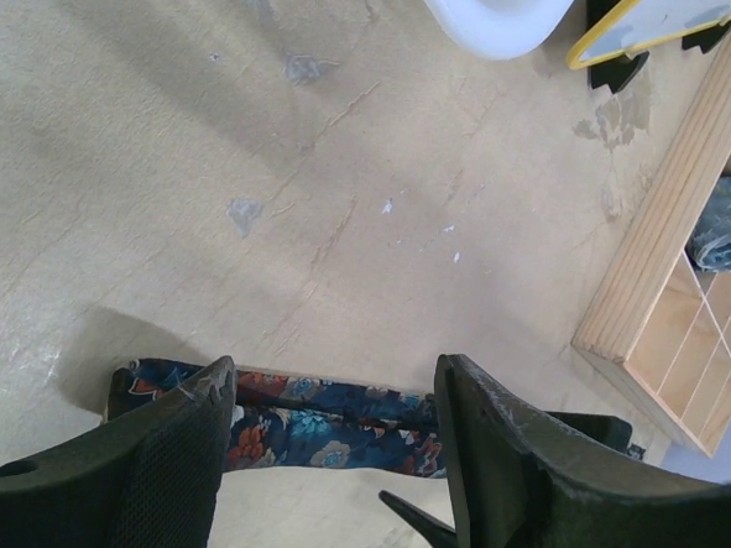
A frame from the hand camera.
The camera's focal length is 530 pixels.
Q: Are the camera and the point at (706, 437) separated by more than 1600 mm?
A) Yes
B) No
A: B
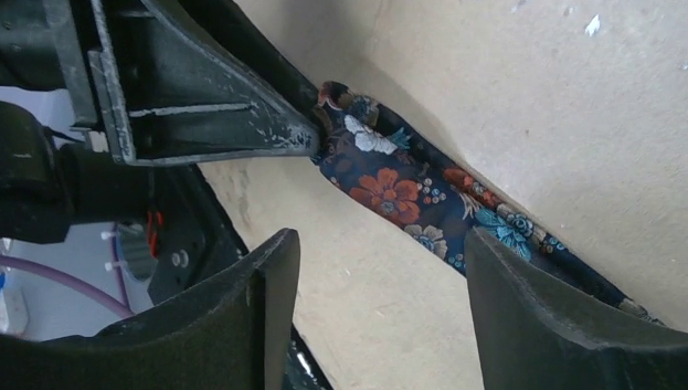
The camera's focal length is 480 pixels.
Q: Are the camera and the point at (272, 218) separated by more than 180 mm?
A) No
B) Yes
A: B
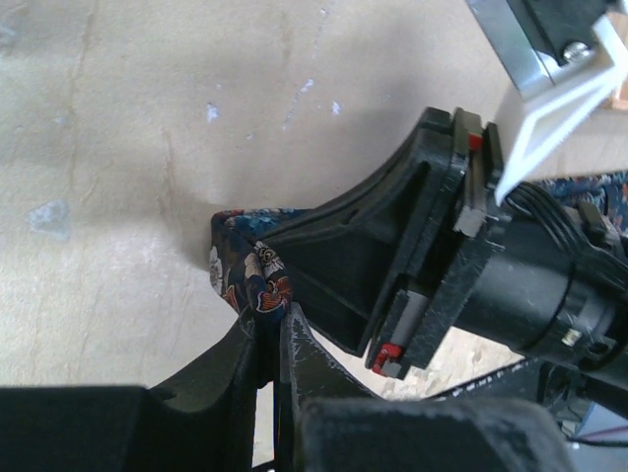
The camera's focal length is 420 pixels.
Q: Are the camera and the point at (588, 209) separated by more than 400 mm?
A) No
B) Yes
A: A
